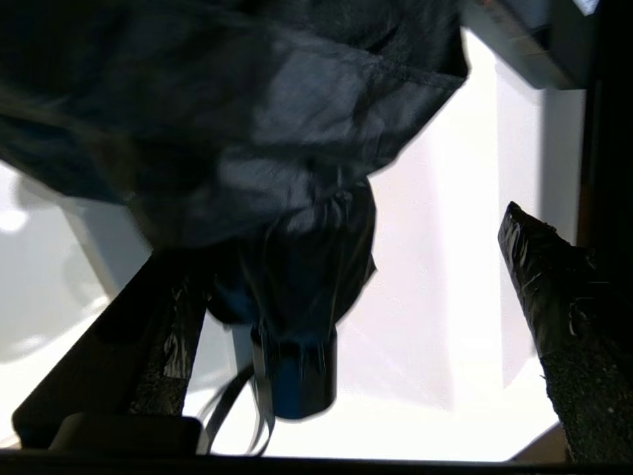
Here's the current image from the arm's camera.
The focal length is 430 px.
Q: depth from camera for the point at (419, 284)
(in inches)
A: ~10 in.
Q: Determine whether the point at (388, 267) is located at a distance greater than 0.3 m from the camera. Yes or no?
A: No.
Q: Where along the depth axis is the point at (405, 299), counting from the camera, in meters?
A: ~0.24 m.
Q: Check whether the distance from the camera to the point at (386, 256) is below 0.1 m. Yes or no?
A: No.
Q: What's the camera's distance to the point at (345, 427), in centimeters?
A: ~26 cm.
